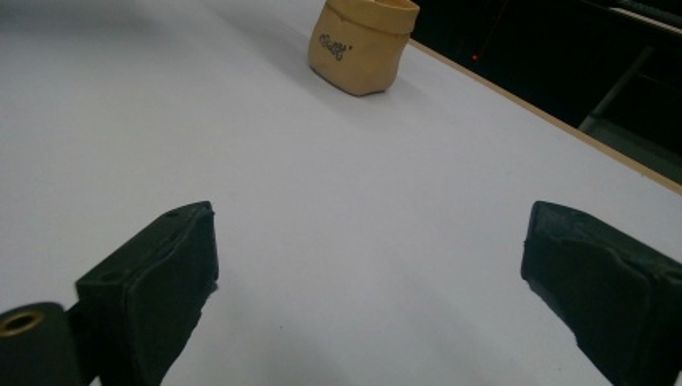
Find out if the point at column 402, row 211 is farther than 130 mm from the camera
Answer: Yes.
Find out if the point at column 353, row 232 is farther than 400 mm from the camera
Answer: No.
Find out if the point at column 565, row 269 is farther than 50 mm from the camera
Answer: Yes.
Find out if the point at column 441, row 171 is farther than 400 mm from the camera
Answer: No.
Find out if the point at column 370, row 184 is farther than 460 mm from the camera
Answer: No.
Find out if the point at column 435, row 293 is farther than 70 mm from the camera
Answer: Yes.
